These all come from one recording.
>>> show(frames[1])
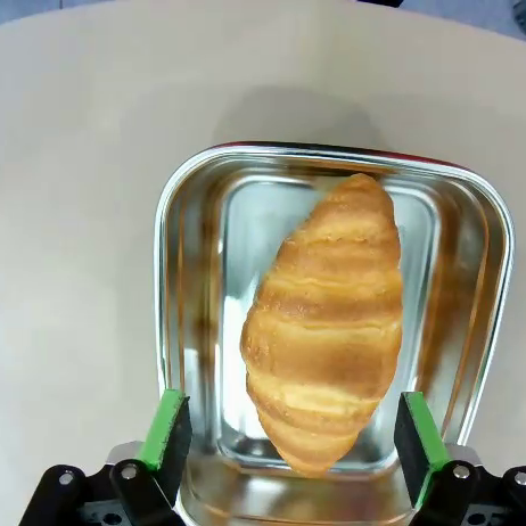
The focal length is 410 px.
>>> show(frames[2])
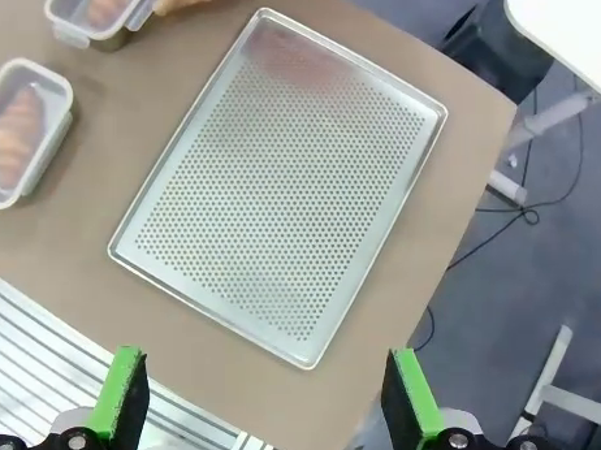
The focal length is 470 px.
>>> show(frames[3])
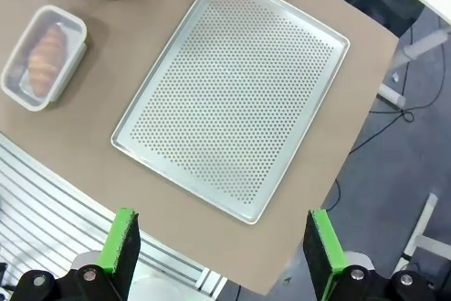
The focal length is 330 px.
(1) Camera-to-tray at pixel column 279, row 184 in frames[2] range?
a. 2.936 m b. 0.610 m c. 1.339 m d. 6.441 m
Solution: b. 0.610 m
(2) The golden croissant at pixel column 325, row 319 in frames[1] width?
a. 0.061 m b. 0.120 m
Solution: a. 0.061 m
